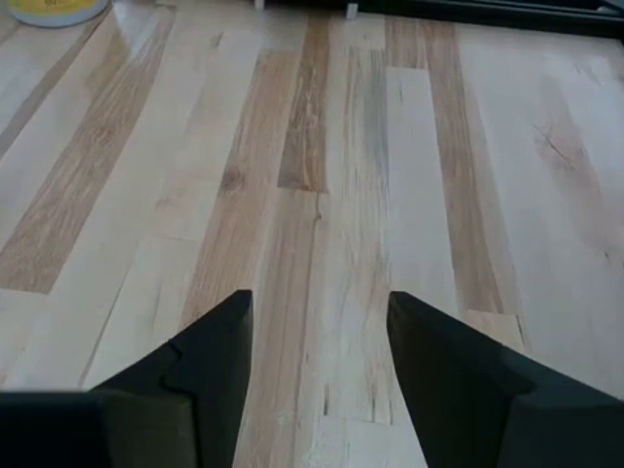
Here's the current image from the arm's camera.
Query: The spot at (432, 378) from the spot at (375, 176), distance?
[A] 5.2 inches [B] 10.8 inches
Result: B
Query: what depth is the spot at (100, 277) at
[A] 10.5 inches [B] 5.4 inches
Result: A
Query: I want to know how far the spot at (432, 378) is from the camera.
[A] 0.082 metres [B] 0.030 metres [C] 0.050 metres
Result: A
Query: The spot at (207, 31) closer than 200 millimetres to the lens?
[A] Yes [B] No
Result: B
